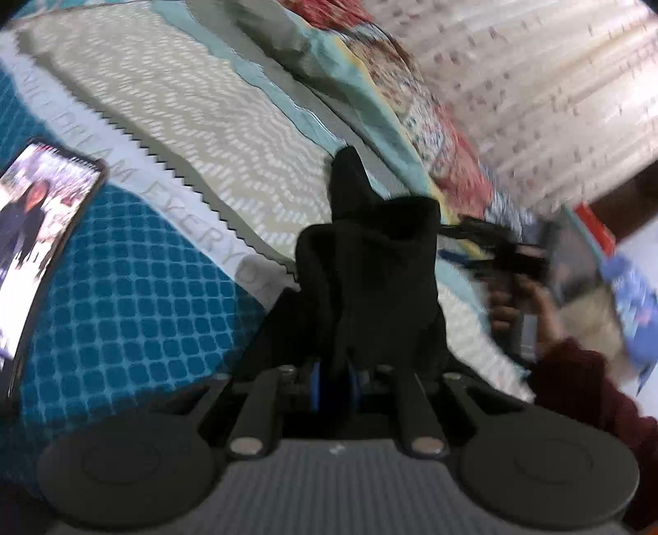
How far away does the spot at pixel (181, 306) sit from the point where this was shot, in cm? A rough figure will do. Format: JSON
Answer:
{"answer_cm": 16}
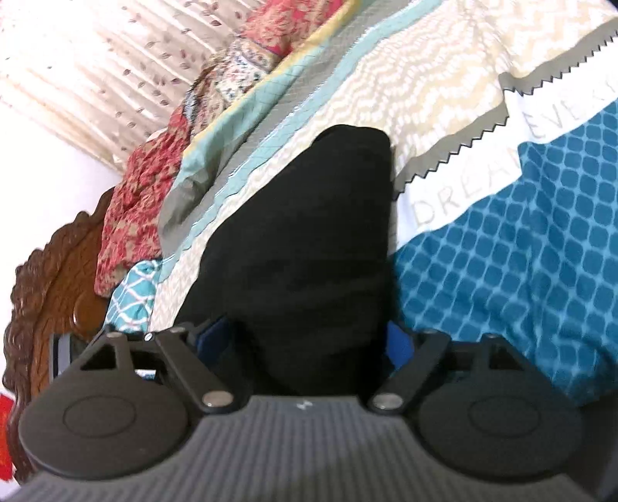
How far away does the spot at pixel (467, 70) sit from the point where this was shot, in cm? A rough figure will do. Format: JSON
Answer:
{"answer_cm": 18}
